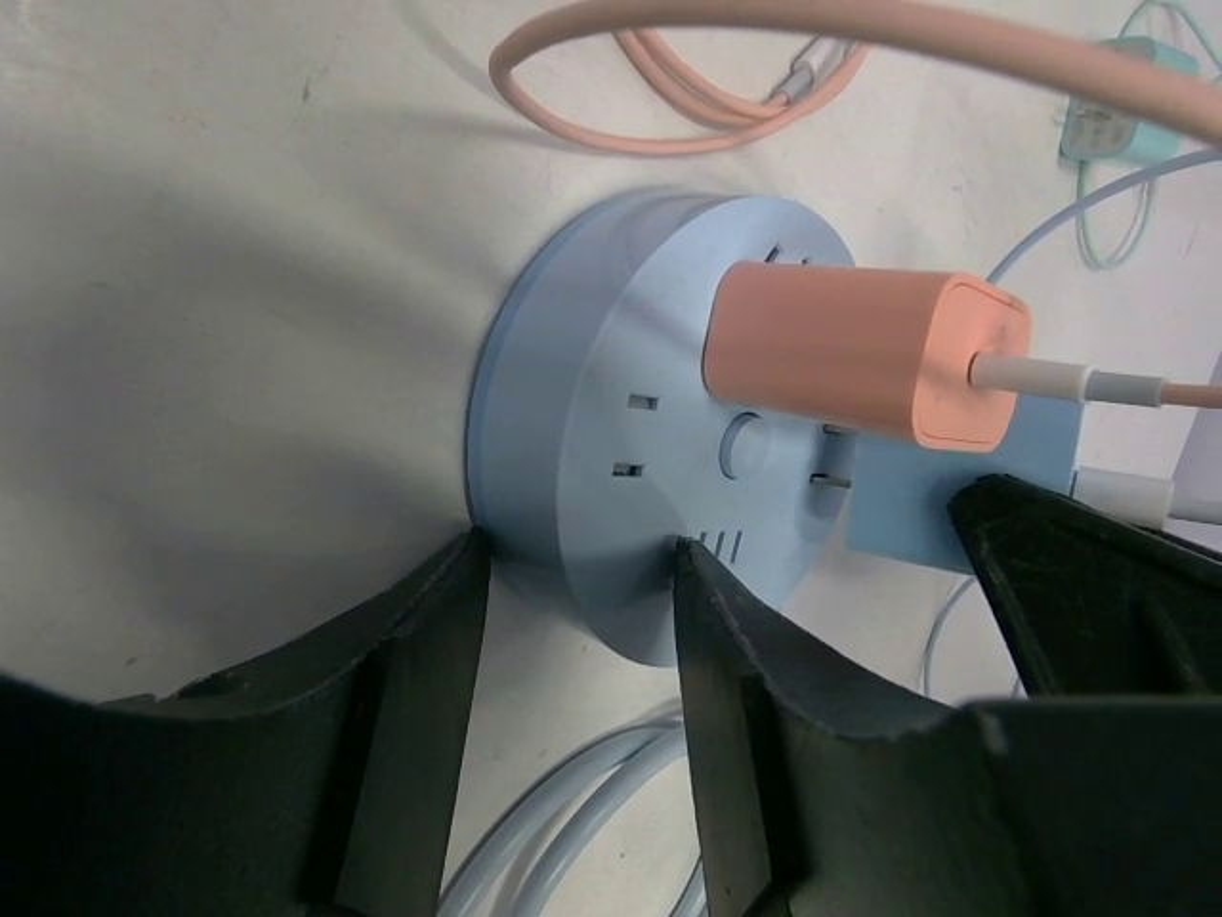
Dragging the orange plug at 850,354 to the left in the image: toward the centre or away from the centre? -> Toward the centre.
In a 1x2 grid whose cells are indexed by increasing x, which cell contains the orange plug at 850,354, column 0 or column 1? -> Column 1.
